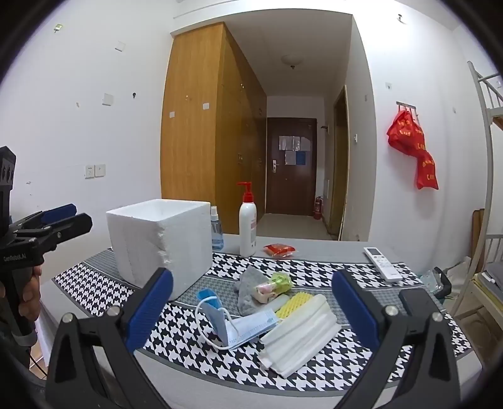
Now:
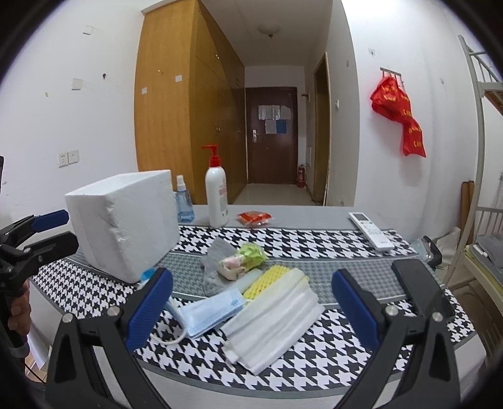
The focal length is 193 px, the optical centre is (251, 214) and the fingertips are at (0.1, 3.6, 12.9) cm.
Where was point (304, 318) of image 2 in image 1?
[324, 334]
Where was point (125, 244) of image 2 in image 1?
[170, 266]
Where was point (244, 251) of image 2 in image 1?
[275, 279]
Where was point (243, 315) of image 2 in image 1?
[278, 330]
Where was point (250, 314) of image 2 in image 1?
[283, 329]
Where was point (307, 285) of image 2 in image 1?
[329, 308]
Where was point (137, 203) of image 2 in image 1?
[183, 230]
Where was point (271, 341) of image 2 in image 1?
[299, 351]
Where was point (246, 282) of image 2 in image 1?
[276, 305]
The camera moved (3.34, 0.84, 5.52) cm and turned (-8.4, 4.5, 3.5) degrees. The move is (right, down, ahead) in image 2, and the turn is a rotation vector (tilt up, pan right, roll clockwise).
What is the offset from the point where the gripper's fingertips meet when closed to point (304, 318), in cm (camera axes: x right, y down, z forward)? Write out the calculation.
Match in image 1: (324, 334)
Lens distortion: too large to triangulate
Depth by eye ≈ 19.7 cm
Right of the camera ≈ 6.2 cm
Down from the camera ≈ 12.2 cm
From the fingertips = (right, down, depth) - fingertips = (6.2, 12.2, 19.7) - (0.1, 3.6, 12.9) = (6.1, 8.6, 6.8) cm
Would closing now pinch that exact spot? no
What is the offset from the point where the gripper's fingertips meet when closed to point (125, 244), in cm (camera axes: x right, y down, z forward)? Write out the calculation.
Match in image 1: (170, 266)
Lens distortion: too large to triangulate
Depth by eye ≈ 24.9 cm
Right of the camera ≈ -19.5 cm
Down from the camera ≈ 4.6 cm
From the fingertips = (right, down, depth) - fingertips = (-19.5, 4.6, 24.9) - (0.1, 3.6, 12.9) = (-19.6, 1.0, 12.0) cm
Would closing now pinch that exact spot? no
